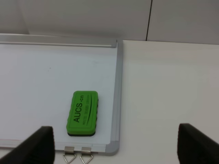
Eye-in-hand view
**Question:** So how far away from us is point [152, 31] in this picture in millimeters? A rough figure will do.
**Answer:** 649mm

**Question:** Please tell me the depth of the eraser at [82, 113] as seen from the camera. Report lengths in millimeters. A rough figure will do.
**Answer:** 443mm

**Question:** how far away is point [119, 159] from the camera in this shot
Report lengths in millimeters. A rough figure will do.
**Answer:** 395mm

